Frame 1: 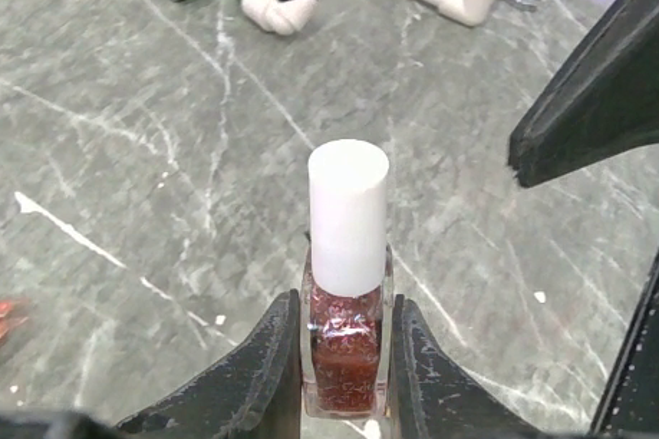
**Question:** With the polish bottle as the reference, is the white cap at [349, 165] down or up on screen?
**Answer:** Up

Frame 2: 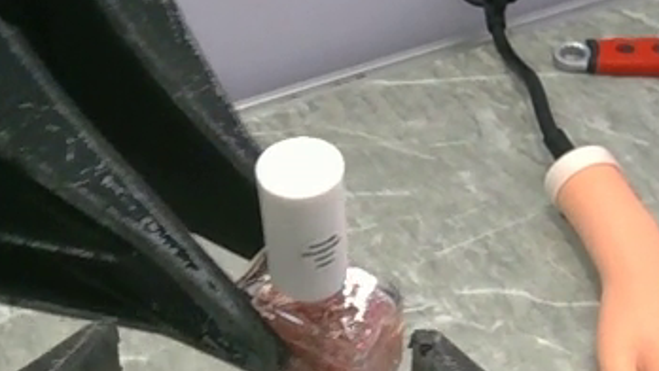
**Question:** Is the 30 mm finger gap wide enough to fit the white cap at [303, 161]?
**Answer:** Yes

